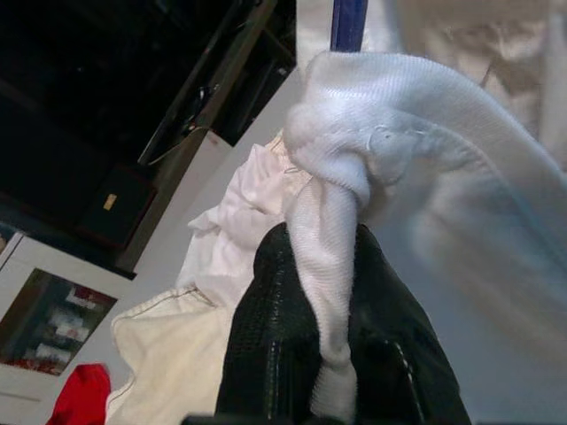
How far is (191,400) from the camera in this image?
0.283 m

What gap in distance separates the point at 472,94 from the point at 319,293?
47mm

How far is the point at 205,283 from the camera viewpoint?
42.3 centimetres

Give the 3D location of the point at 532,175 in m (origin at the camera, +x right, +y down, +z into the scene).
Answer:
(0.051, -0.007, 0.075)

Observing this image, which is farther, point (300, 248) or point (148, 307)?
point (148, 307)

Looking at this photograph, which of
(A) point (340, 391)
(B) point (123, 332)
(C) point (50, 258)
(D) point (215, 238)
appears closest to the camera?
(A) point (340, 391)

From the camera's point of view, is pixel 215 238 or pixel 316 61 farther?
pixel 215 238

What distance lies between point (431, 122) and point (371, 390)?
5.0cm

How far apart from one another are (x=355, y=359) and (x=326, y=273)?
1.5 centimetres

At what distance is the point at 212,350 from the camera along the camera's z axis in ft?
0.996

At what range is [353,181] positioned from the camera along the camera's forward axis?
0.210 ft

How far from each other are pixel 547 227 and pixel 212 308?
0.313 meters

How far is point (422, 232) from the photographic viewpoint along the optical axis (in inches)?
3.67

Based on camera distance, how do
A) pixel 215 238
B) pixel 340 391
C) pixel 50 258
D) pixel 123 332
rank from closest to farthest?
1. pixel 340 391
2. pixel 123 332
3. pixel 215 238
4. pixel 50 258

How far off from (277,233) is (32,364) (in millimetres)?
1238

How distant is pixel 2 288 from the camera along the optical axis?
0.935m

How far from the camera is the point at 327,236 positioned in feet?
0.205

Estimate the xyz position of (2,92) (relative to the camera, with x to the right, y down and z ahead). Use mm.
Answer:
(-778, -325, 982)

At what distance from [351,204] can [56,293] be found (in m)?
1.260

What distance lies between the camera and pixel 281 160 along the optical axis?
16.08 inches

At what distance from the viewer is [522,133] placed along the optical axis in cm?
7.2

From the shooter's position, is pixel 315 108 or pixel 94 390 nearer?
pixel 315 108

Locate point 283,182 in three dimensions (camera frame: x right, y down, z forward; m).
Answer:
(-0.005, -0.030, 0.380)
